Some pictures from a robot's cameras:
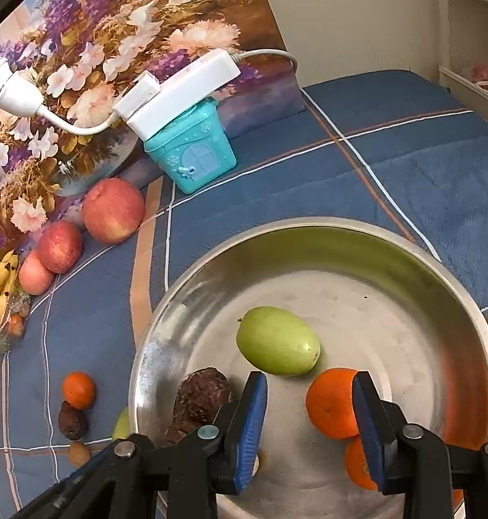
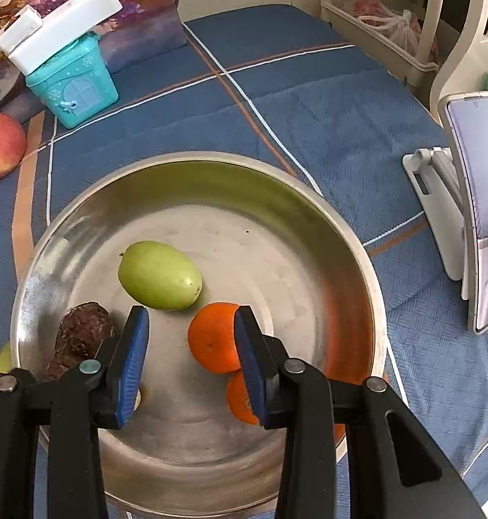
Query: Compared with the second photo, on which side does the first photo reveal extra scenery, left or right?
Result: left
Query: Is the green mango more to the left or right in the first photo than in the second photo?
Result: right
